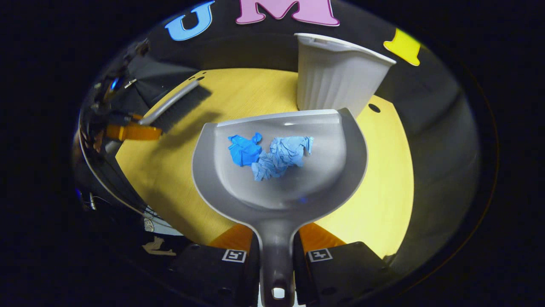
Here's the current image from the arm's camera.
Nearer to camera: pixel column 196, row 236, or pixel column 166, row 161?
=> Closer: pixel column 196, row 236
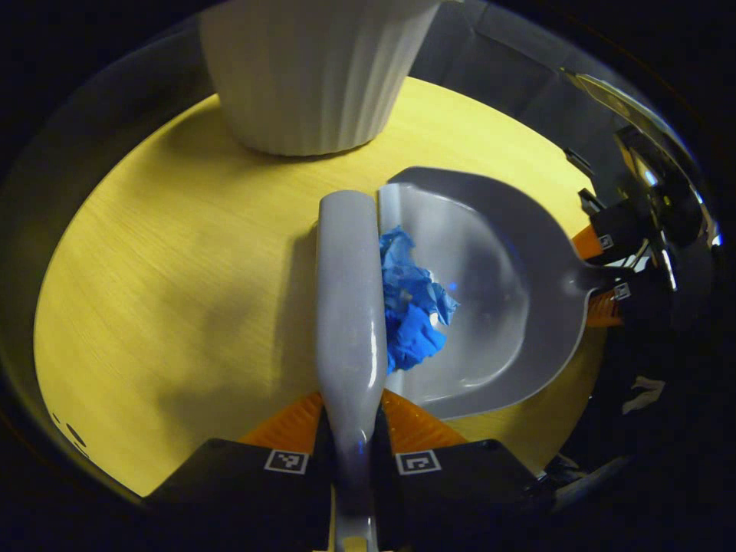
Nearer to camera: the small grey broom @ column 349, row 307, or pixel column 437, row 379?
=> Closer: the small grey broom @ column 349, row 307
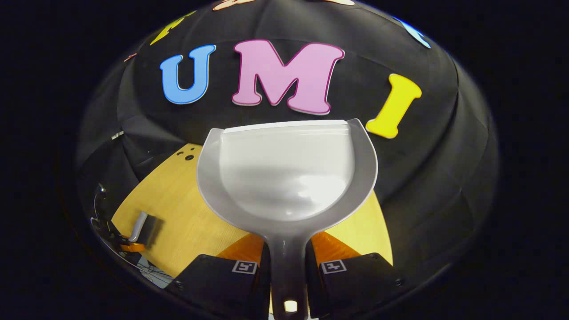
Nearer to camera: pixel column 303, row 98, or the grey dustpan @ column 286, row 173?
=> Closer: the grey dustpan @ column 286, row 173
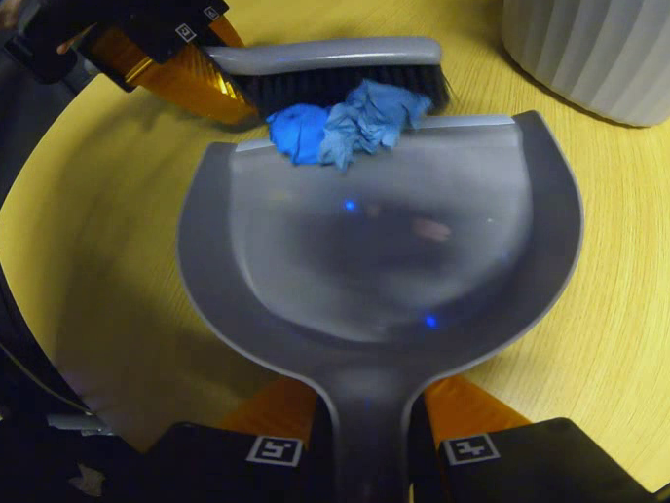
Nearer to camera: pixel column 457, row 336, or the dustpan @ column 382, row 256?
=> Closer: pixel column 457, row 336
